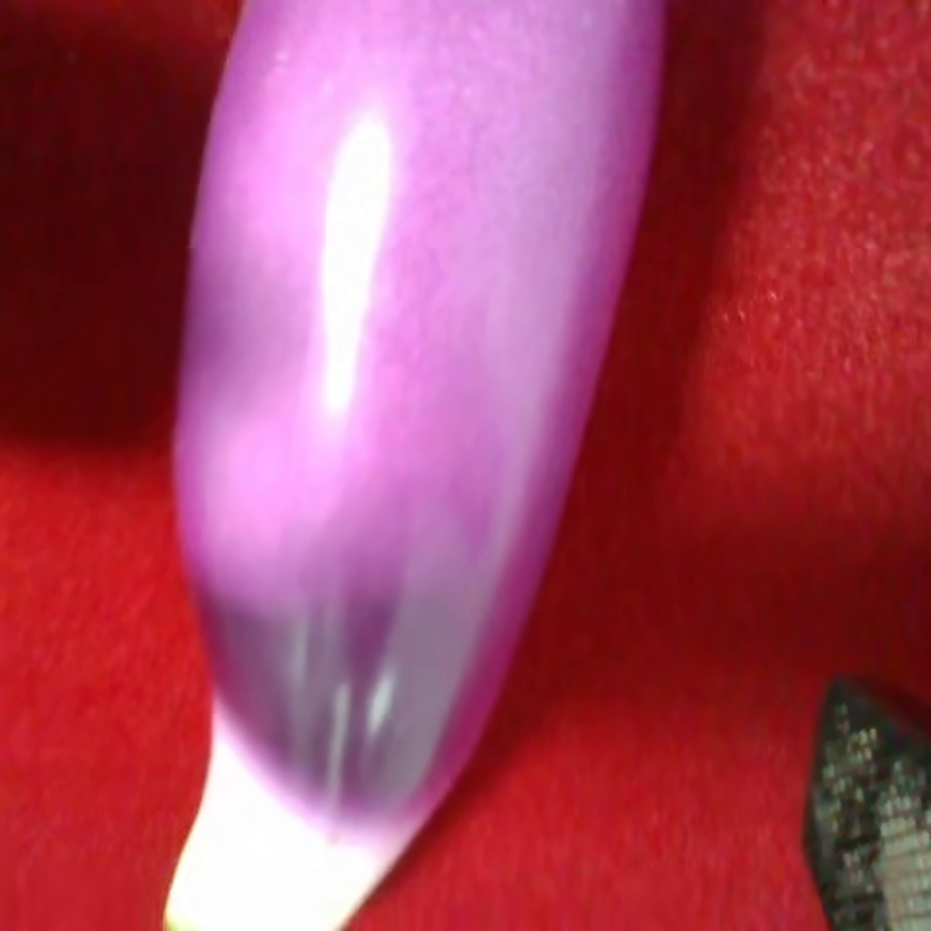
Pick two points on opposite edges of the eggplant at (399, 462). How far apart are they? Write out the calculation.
Physical span ~ 4.9 cm
Edges: (175, 442), (571, 478)
Span in pixels = sqrt((571 - 175)**2 + (478 - 442)**2) = 398 px
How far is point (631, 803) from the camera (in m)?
0.204
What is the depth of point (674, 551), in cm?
18.4
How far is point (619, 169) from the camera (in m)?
0.127
